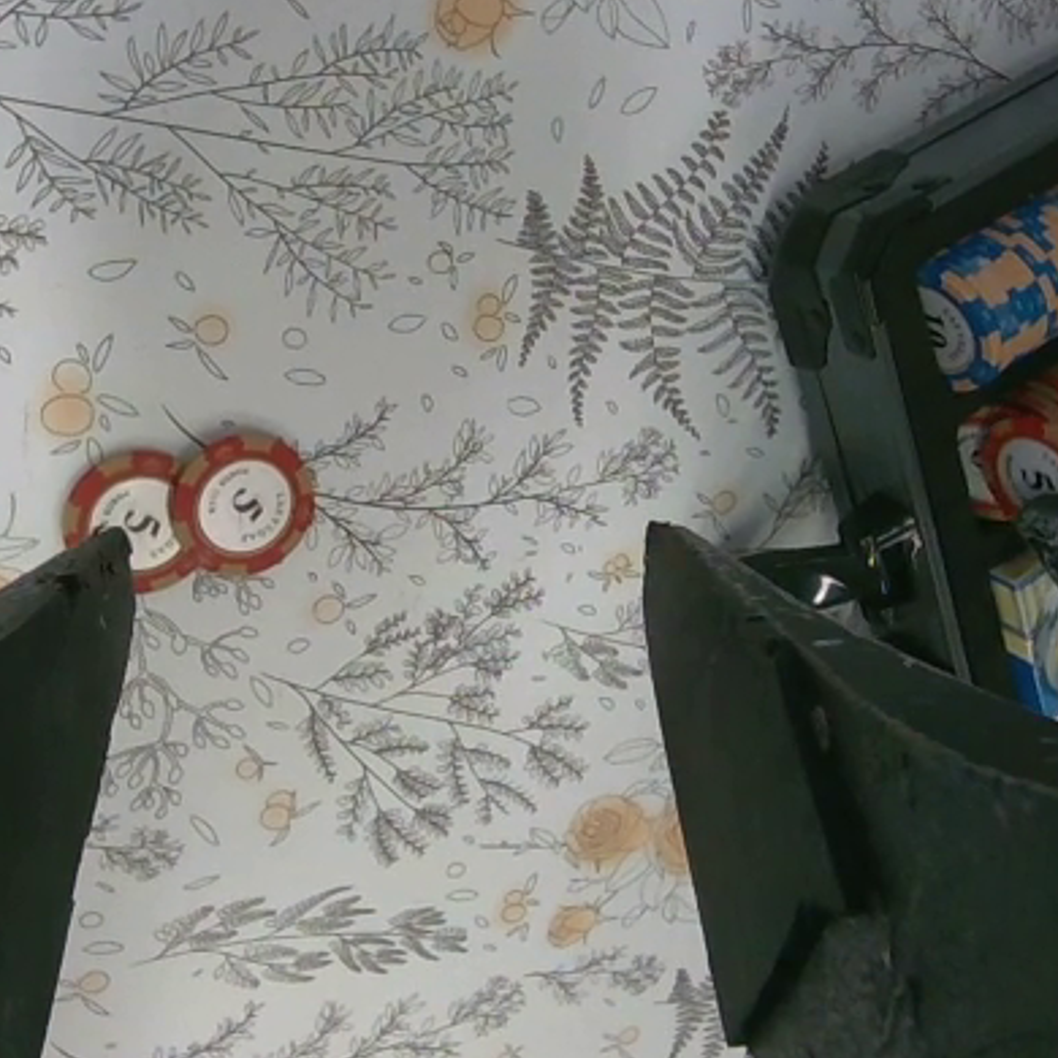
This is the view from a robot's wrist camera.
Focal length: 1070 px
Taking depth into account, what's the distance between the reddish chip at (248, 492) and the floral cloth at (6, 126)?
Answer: 109 mm
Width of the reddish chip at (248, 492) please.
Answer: 39 mm
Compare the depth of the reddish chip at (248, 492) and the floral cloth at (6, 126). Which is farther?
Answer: The reddish chip
